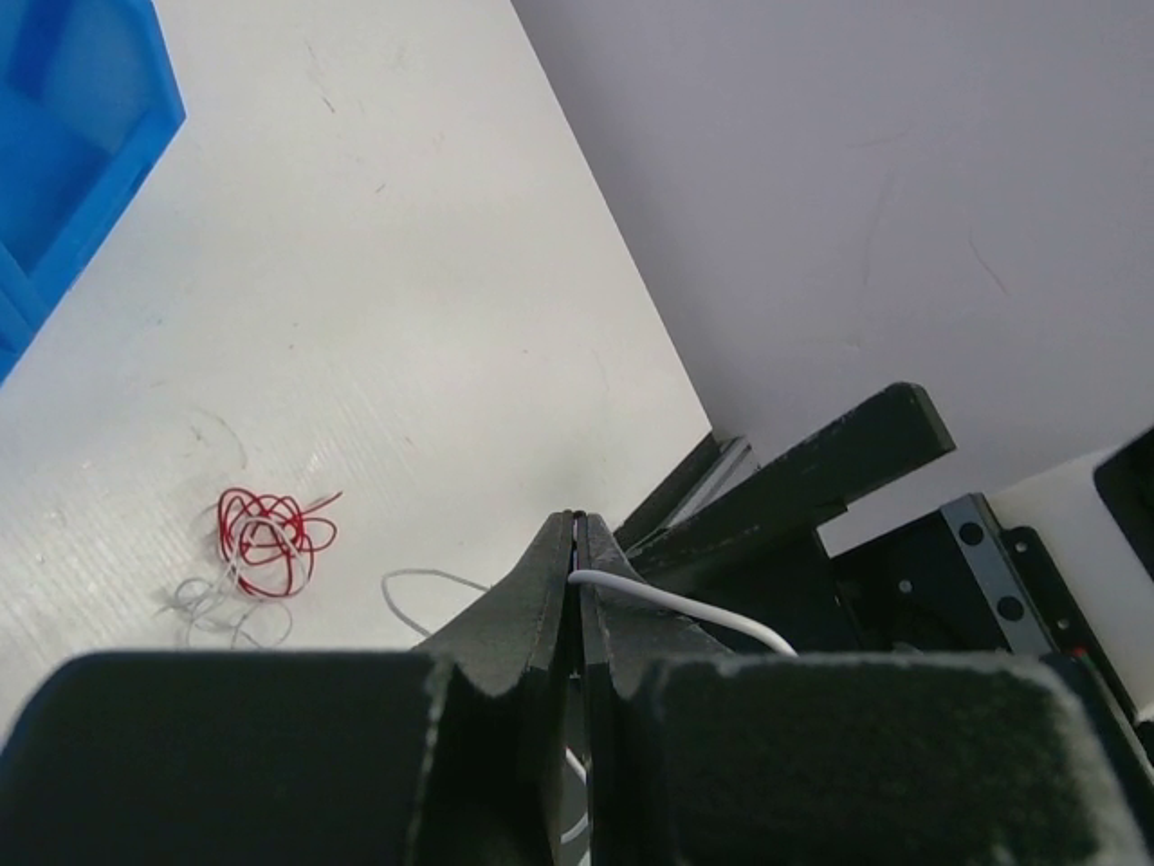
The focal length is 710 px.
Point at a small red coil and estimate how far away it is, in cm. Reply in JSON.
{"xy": [249, 542], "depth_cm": 41.3}
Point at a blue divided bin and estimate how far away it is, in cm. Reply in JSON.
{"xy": [91, 98], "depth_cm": 36.8}
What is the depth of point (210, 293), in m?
0.428
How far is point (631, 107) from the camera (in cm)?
75.8
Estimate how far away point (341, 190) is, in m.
0.516
